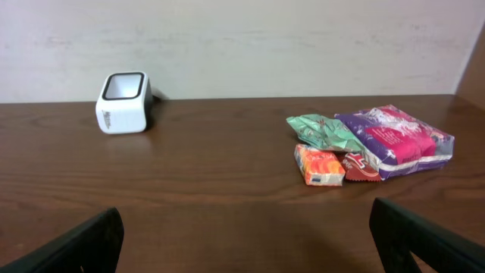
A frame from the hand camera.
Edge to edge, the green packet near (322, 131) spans 50 mm.
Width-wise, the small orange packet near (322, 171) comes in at 59 mm.
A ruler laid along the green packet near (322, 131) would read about 110 mm.
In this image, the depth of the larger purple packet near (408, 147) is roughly 333 mm.
